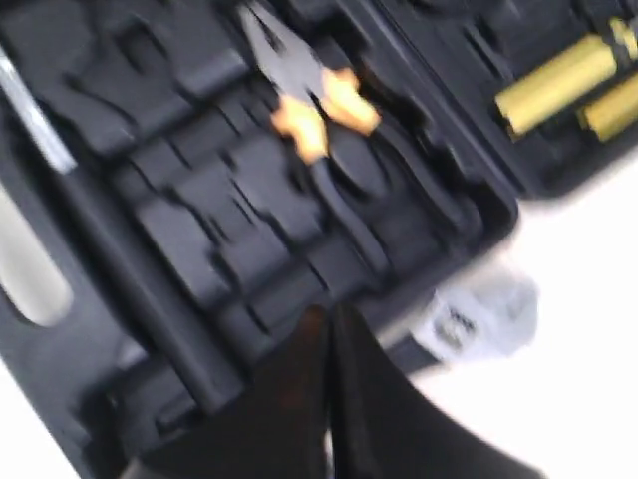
sensor-to-adjustable wrench located at (478, 317) distance (mm)	231
point-to-point distance the point at (240, 375)–the adjustable wrench located at (478, 317) (mm)	112
the point at (240, 375) distance to camera (mm)	209
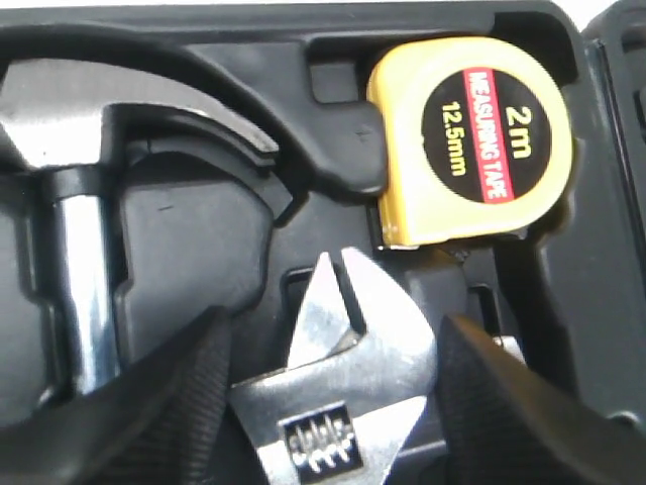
sensor-to-point at (323, 195) distance (mm)	144
point-to-point distance the point at (311, 67)–the point at (286, 189) (mm)	37
the yellow tape measure located at (475, 140) distance to camera (mm)	141
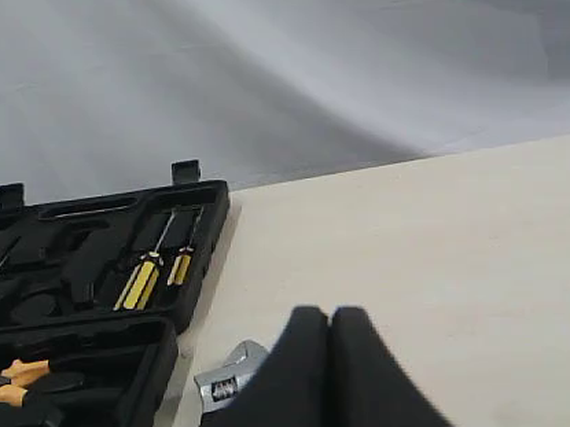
sensor-to-point at (41, 343) distance (mm)	465
point-to-point distance the point at (536, 383)–the point at (324, 91) (mm)	457
the point at (444, 136) distance to camera (mm)	773
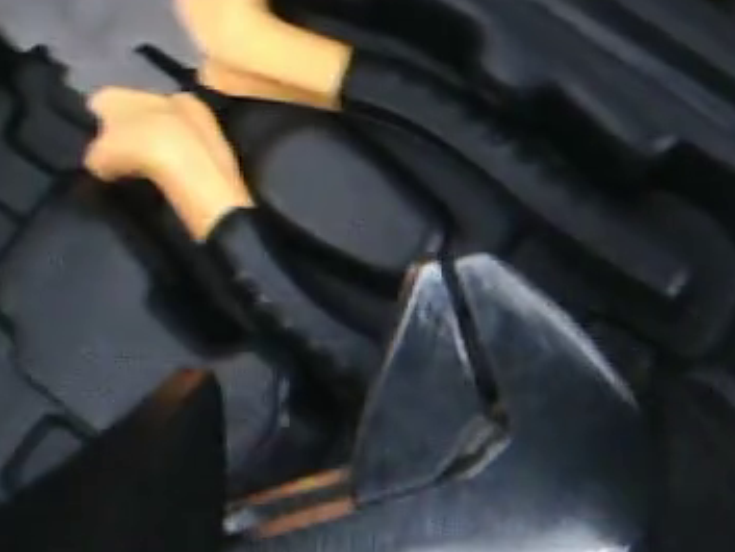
sensor-to-point at (46, 386) distance (mm)	164
point-to-point distance the point at (46, 386)–the point at (336, 417) (mm)	45
the point at (704, 42) distance to camera (mm)	169
